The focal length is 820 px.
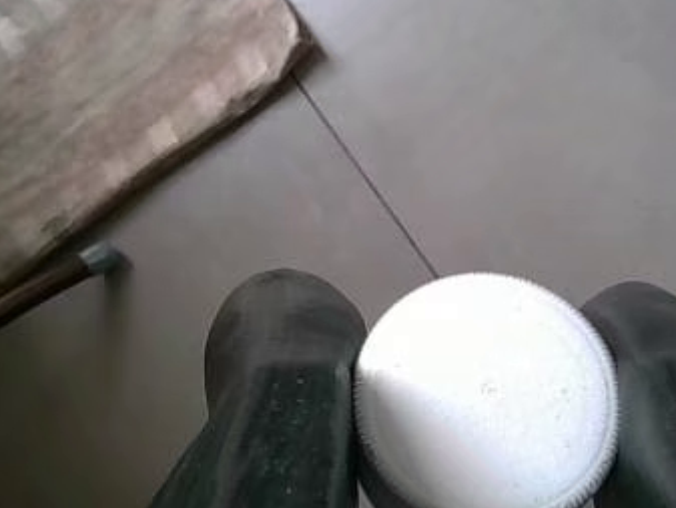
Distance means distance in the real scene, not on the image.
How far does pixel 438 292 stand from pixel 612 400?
2.1cm

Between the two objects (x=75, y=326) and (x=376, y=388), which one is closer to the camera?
(x=376, y=388)

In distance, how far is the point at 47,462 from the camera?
80.6 cm

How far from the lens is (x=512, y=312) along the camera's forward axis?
3.22 inches

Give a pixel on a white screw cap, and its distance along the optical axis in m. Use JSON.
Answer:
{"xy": [488, 400], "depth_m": 0.077}

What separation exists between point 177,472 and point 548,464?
33 mm

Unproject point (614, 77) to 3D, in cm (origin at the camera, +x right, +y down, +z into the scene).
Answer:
(21.5, -13.7, 61.9)

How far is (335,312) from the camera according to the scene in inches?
3.52

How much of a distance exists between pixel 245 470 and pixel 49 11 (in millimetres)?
771

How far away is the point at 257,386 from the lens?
7.3 centimetres

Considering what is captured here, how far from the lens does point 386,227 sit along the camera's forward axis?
26.84 inches

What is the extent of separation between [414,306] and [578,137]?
0.58 metres

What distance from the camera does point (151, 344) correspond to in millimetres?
756

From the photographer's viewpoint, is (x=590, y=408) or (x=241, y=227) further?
(x=241, y=227)

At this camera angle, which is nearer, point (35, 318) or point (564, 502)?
point (564, 502)

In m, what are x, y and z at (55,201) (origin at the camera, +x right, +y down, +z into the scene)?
(-0.253, -0.046, 0.765)

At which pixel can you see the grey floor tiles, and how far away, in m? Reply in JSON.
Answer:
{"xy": [670, 47], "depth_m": 0.606}

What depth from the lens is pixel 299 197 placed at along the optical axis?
0.70 metres

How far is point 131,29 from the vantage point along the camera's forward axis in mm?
731
